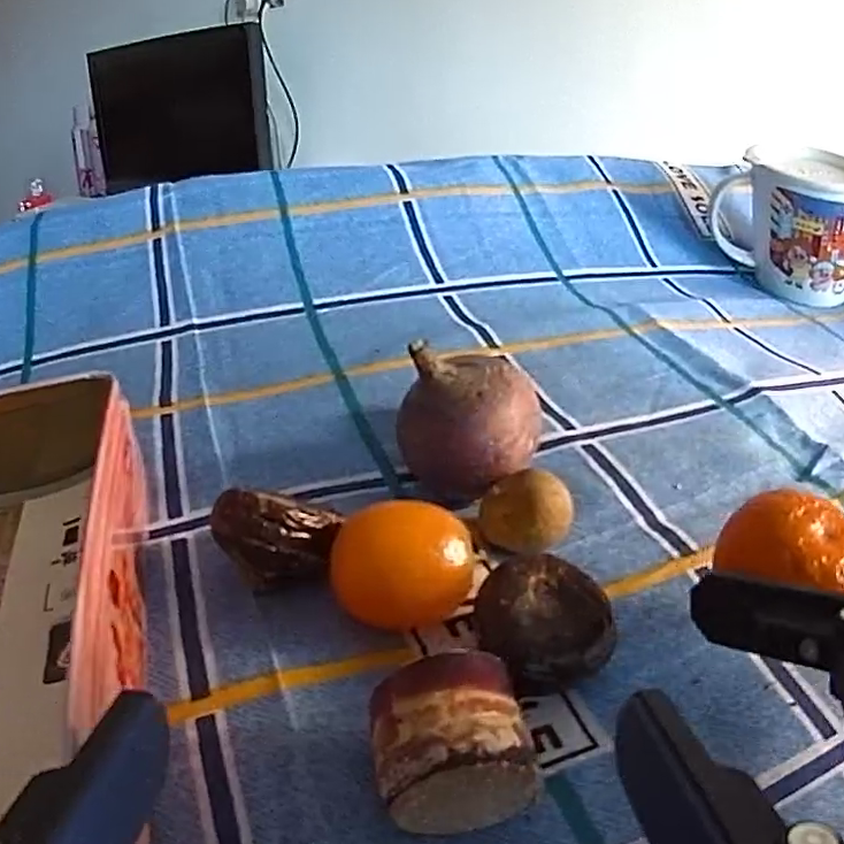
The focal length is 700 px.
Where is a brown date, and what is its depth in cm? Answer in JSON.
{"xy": [274, 535], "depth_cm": 19.0}
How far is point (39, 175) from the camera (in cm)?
248.8
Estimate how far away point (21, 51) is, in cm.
214.7
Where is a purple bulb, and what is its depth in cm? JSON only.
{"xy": [469, 420], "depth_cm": 21.6}
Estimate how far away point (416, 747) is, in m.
0.134
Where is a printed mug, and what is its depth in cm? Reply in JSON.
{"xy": [808, 224], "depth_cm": 36.4}
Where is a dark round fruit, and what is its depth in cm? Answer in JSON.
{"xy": [544, 621], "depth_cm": 17.0}
